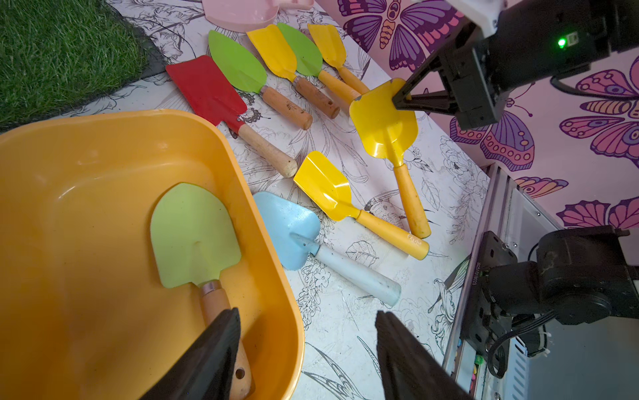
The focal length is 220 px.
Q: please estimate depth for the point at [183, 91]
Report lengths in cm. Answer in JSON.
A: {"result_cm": 27.1}
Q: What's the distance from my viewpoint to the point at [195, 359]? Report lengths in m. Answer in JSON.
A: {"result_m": 0.068}
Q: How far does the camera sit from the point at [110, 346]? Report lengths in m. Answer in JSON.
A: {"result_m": 0.170}
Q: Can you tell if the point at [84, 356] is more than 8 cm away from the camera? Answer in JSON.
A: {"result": true}
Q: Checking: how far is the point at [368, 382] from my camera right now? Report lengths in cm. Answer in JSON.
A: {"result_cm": 23.5}
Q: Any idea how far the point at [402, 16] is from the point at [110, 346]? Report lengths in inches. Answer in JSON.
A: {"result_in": 25.6}
